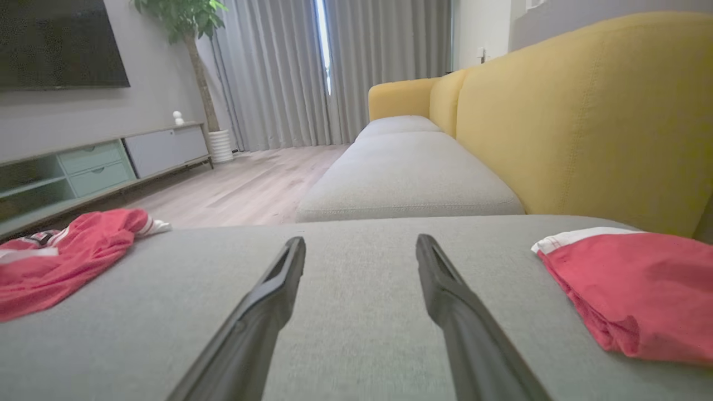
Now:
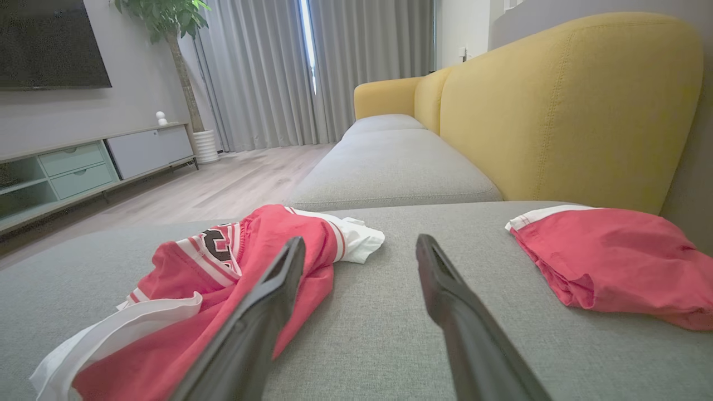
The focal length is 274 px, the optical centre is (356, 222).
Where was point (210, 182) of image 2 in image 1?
[224, 182]
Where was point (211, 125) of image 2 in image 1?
[227, 125]
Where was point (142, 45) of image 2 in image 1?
[161, 46]
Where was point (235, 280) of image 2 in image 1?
hidden
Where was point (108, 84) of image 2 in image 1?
[127, 84]
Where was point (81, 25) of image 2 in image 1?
[101, 26]
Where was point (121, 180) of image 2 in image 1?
[138, 179]
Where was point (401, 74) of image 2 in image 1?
[416, 75]
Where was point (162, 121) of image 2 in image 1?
[179, 121]
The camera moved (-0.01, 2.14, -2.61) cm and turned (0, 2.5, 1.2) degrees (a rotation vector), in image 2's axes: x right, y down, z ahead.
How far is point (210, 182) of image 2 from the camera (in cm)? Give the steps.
Same point in image 1: (224, 182)
Lens distortion: small
With the camera's turn undone = (224, 182) rotated by (0, -2.5, -1.2) degrees = (208, 184)
Shift in x = 208 - 210 = -2 px, too small to triangulate
Depth: about 237.8 cm
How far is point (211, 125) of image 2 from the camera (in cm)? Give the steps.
Same point in image 1: (227, 125)
Lens distortion: small
With the camera's turn undone = (227, 125) rotated by (0, -2.5, -1.2) degrees = (210, 126)
Shift in x = 210 - 211 = -1 px, too small to triangulate
Depth: about 373.8 cm
